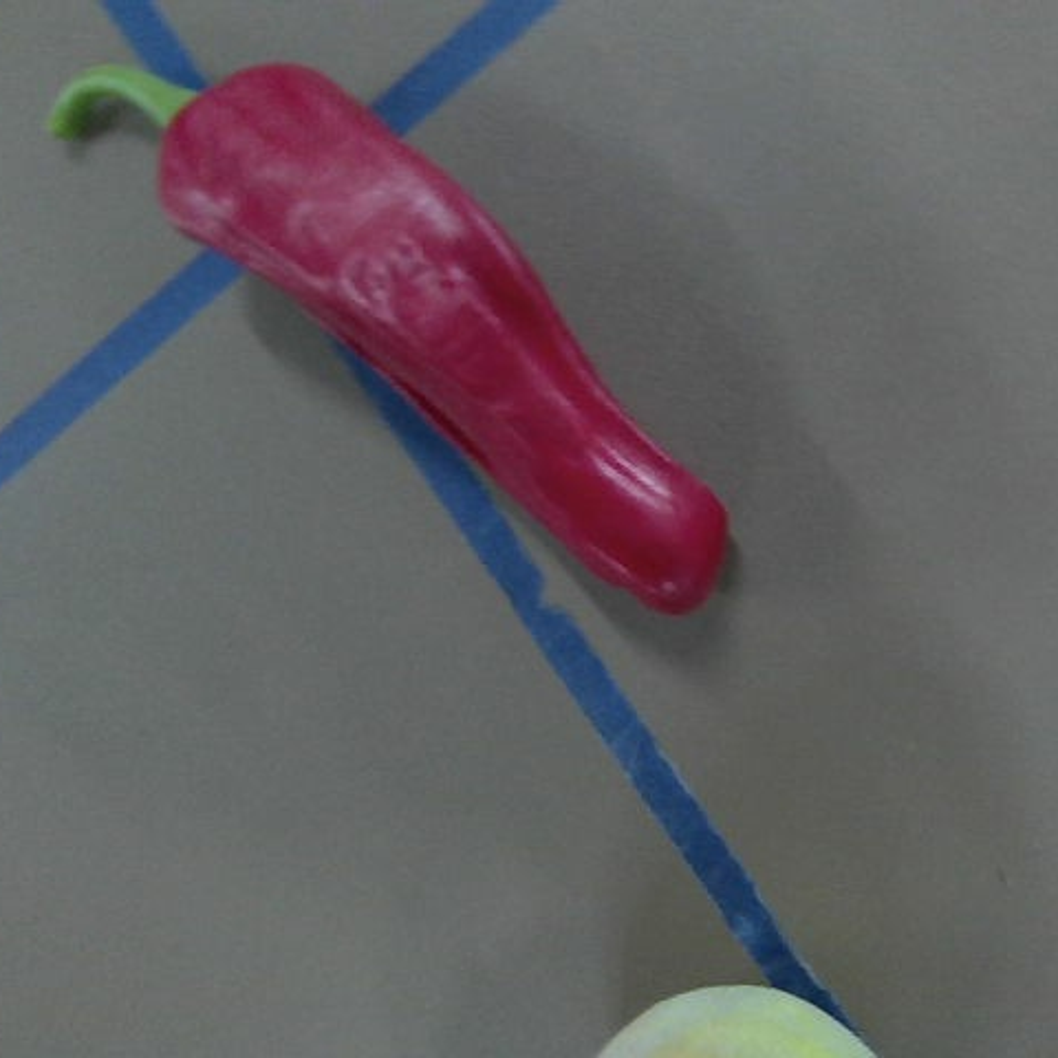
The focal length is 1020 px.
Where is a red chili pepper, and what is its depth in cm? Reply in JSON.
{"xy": [281, 175], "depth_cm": 18.7}
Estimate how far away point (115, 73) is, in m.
0.216
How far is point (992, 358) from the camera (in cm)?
19.7
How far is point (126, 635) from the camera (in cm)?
23.9
